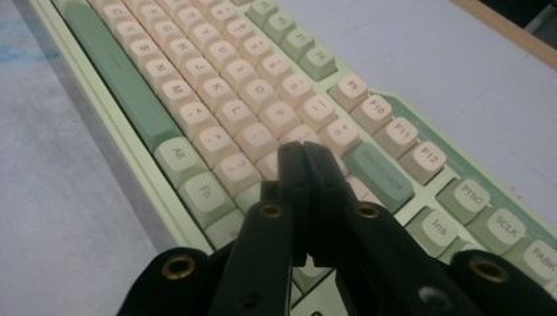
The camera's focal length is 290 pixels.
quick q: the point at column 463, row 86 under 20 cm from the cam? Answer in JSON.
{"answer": false}
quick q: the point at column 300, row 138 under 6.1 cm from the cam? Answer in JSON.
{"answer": false}
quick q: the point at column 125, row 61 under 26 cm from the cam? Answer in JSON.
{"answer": true}
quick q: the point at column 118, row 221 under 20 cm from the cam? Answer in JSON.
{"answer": true}
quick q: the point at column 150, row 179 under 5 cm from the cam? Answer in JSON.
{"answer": false}
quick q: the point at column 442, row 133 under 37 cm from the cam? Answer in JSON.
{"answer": true}
